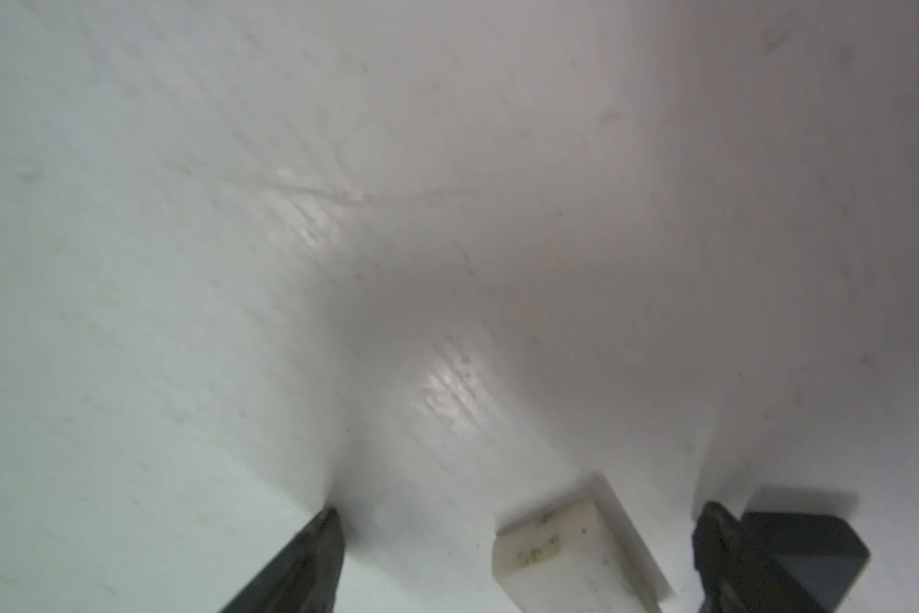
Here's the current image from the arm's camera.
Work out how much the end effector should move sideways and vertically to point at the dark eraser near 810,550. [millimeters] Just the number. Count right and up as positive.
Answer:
[61, -2]
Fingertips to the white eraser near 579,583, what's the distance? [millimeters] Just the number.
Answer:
16
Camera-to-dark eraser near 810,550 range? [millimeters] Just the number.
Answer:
93
